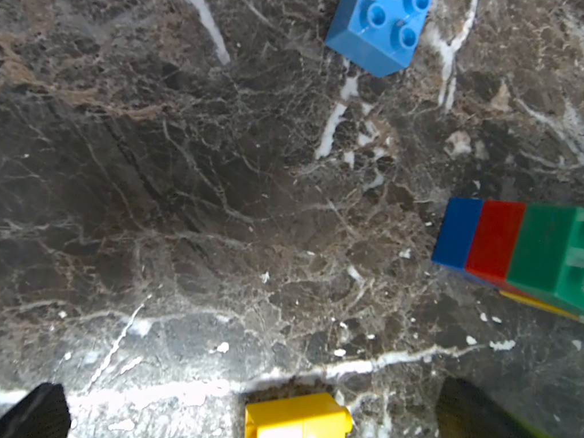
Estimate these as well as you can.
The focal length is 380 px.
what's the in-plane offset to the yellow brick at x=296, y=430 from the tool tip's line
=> right: 19 mm, down: 61 mm
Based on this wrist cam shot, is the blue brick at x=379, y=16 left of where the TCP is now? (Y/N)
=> N
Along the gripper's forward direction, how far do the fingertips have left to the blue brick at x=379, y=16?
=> 101 mm
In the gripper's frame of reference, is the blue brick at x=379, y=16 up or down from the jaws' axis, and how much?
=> up: 73 mm
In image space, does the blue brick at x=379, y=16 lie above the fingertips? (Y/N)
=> Y
